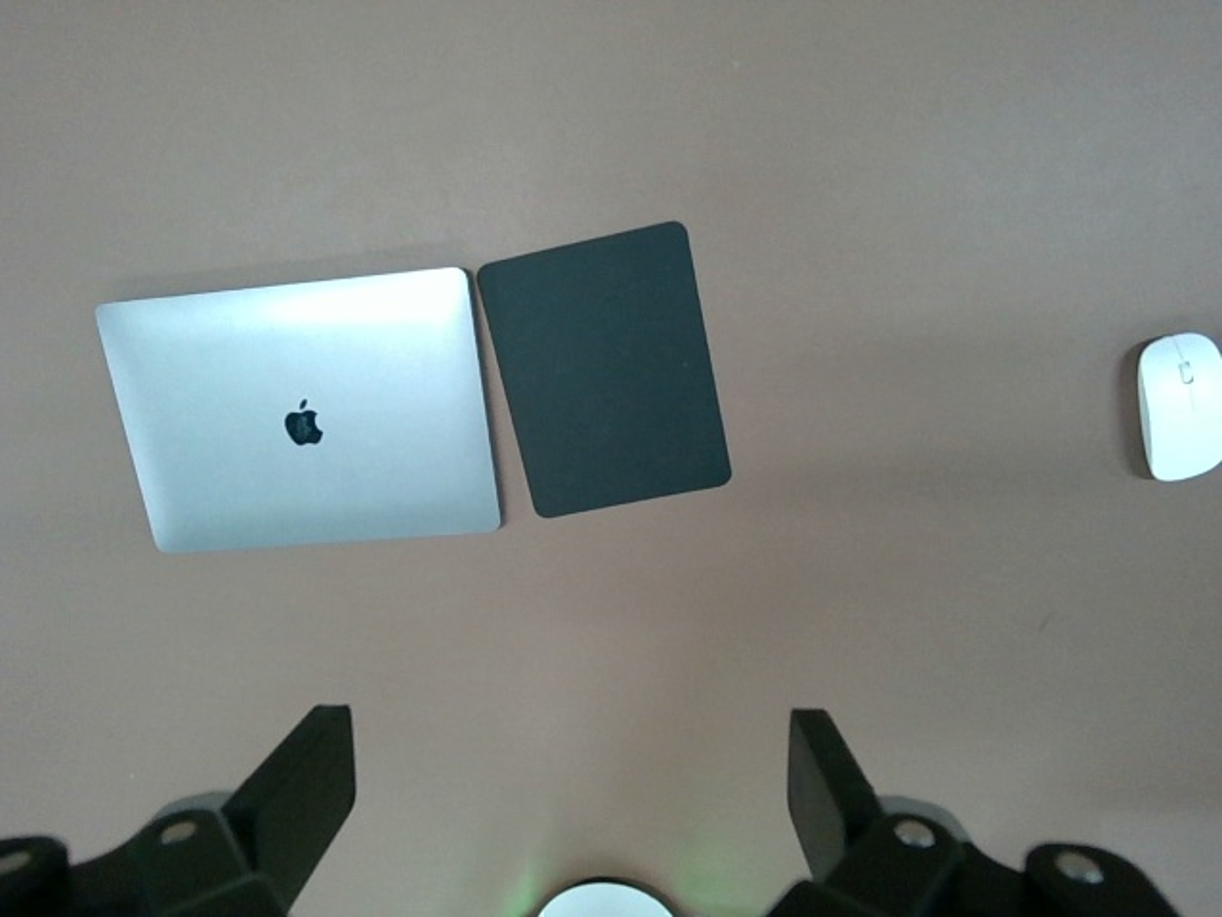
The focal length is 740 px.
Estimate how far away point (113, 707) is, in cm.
68.5
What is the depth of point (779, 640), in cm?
63.1
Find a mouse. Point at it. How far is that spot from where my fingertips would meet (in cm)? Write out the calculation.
Where the fingertips would meet: pixel (570, 746), depth ≈ 16.4 cm
Mouse: pixel (1179, 407), depth ≈ 54.3 cm
Forward = object depth − fingertip depth = 54.3 − 16.4 = 37.9 cm
Right of the fingertips ≈ 42.7 cm
Down from the fingertips ≈ -10.6 cm
Total distance = √(forward² + right² + down²) = √(37.9² + 42.7² + (-10.6)²) = 58.1 cm
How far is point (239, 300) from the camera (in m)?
0.577
